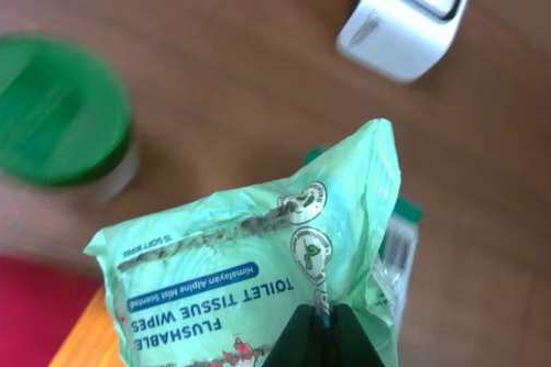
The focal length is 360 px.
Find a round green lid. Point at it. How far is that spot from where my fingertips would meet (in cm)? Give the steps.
Where the fingertips would meet: pixel (321, 324), depth ~ 9.5 cm
Round green lid: pixel (52, 110), depth ~ 15.4 cm
Ahead = object depth - fingertip depth = 15.4 - 9.5 = 5.9 cm
Right of the fingertips ~ -11.8 cm
Down from the fingertips ~ -7.2 cm
Straight-line distance = sqrt(ahead**2 + right**2 + down**2) = sqrt(5.9**2 + (-11.8)**2 + (-7.2)**2) = 15.0 cm
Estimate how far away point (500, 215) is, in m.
0.389
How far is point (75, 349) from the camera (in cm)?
16.6
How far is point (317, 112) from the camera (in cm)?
31.0
